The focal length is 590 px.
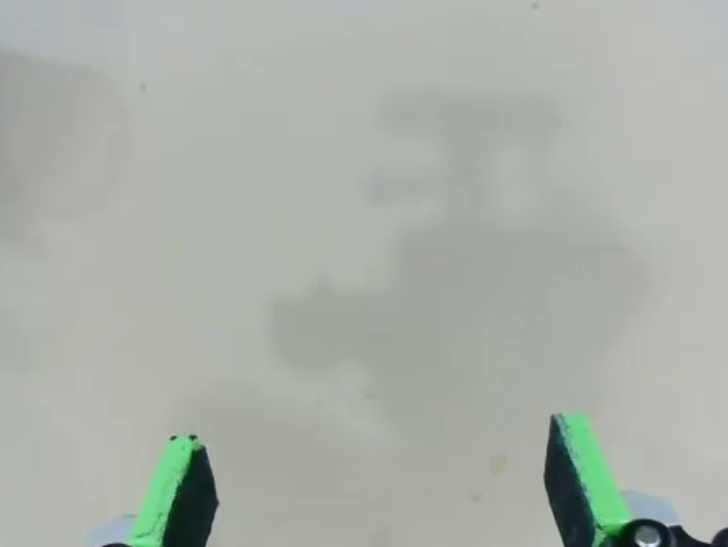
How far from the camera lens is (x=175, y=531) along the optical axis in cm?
10.6

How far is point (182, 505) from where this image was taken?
11.2 cm

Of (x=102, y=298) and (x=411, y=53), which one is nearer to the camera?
(x=411, y=53)

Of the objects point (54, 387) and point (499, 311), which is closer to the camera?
point (499, 311)

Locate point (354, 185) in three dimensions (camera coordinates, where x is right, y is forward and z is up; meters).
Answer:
(-0.005, 0.278, 0.041)

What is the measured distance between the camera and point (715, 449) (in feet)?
0.93

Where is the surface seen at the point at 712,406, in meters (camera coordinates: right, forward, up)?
(0.192, 0.282, -0.071)

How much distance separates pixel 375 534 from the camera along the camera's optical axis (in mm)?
305

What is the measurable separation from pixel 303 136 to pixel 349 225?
0.05 m

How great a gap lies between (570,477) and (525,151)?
0.626ft

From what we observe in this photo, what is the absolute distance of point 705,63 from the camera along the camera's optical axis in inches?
10.06

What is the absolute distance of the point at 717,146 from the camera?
26.2 centimetres

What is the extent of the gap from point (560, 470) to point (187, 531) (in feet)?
0.26

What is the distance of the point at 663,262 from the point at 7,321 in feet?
1.18

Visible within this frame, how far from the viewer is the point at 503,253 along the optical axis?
27.8 centimetres

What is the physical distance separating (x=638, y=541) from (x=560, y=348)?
20.7 centimetres

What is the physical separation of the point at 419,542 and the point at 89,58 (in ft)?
1.04

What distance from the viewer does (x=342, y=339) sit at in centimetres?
28.9

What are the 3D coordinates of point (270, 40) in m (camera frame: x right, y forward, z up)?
(-0.045, 0.270, 0.113)

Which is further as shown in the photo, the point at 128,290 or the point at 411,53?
the point at 128,290

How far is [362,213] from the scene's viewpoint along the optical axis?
28.0 cm
